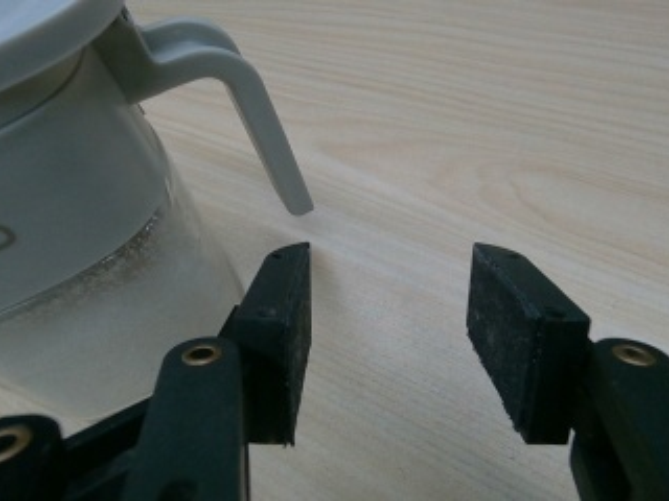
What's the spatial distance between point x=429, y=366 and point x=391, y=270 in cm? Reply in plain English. Best guess: 4.0 centimetres.
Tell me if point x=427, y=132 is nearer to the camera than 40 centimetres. Yes.
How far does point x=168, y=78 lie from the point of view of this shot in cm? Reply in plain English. 10.6 centimetres, roughly.
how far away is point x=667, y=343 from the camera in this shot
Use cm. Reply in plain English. 13.9 centimetres or so.
